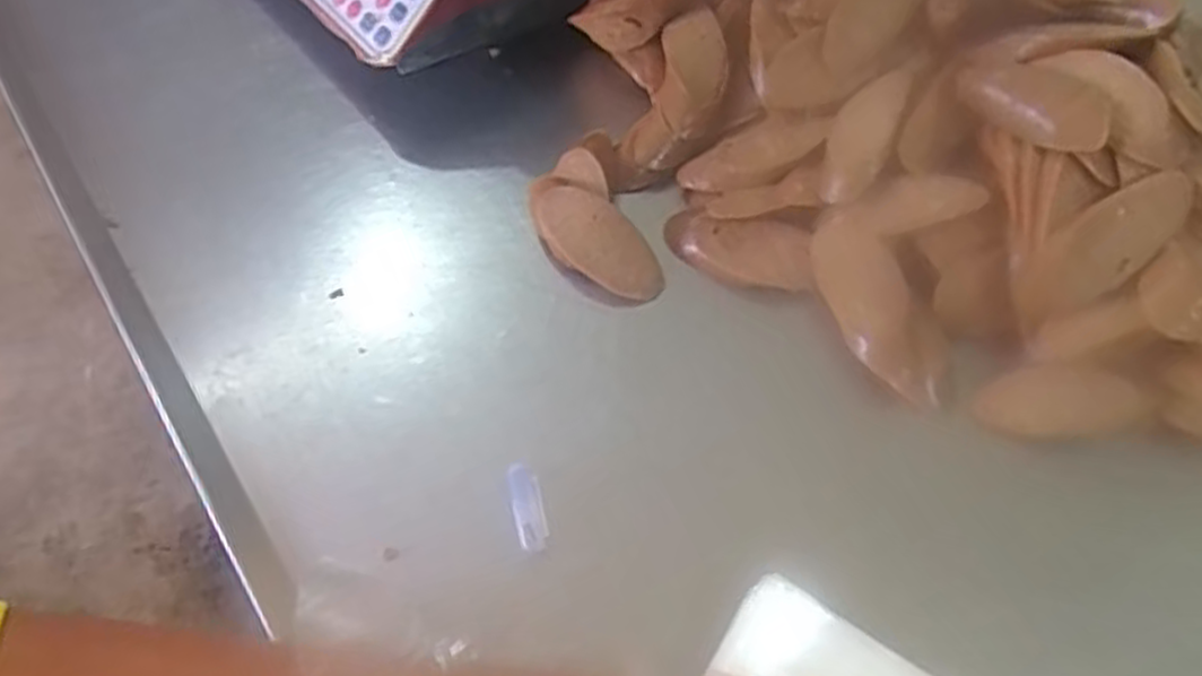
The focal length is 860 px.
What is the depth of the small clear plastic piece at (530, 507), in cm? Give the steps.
Opposite edges: (518, 462), (536, 551)
Actual size ≈ 4.4 cm
Size in the image = √((536 − 518)² + (551 − 462)²) = 91 px
Distance from the camera = focal length × actual size ÷ size in the image = 860 × 4.4 ÷ 91 = 41.6 cm
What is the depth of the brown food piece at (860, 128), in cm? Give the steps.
Opposite edges: (882, 76), (839, 204)
Actual size ≈ 7.7 cm
Size in the image = √((882 − 839)² + (204 − 76)²) = 135 px
Distance from the camera = focal length × actual size ÷ size in the image = 860 × 7.7 ÷ 135 = 49.1 cm
